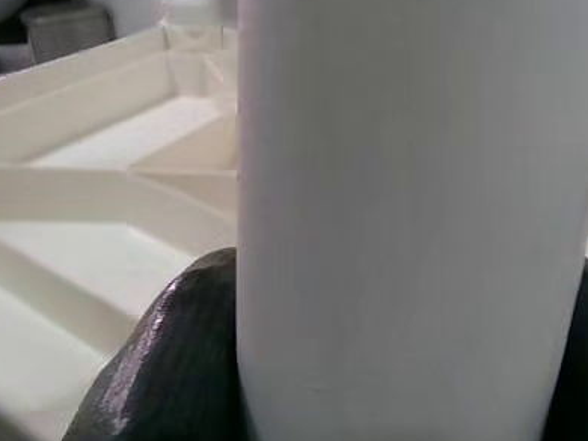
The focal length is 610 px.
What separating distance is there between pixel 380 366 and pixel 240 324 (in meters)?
0.016

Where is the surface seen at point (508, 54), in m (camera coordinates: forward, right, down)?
(0.052, 0.019, -0.014)

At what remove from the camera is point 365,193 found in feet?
0.179

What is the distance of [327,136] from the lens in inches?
2.15

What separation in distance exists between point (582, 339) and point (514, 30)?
0.108 feet

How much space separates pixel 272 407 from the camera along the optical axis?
0.062 metres

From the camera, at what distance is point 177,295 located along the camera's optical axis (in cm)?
7.0

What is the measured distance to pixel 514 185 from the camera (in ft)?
0.176

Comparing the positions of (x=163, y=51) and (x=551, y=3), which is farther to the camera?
(x=163, y=51)

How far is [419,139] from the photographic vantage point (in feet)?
0.174

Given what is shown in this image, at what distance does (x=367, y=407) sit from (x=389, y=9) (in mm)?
37

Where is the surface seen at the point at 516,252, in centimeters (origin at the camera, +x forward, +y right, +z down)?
(5.5, 2.0, 0.3)

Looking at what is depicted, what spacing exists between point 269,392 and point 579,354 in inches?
1.27

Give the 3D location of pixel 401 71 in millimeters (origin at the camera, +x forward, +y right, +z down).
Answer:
(53, 9, -13)

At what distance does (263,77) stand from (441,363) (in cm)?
3.2

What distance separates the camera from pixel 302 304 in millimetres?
58

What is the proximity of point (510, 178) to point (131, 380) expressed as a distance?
0.134 ft

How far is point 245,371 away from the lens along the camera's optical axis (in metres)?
0.064

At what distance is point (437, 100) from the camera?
0.172 ft
